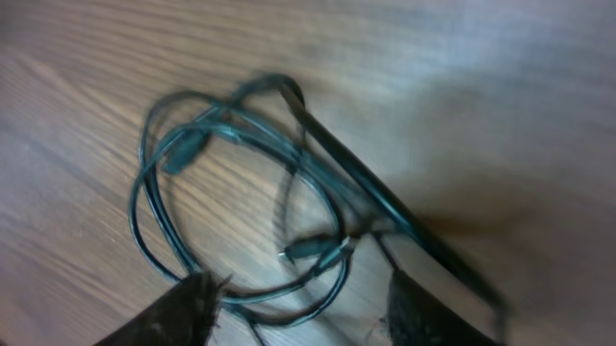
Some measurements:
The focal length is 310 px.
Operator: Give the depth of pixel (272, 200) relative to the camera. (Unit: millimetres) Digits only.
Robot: 198
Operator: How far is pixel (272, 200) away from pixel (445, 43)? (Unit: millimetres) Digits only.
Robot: 128
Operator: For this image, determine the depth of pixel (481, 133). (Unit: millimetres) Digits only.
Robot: 147
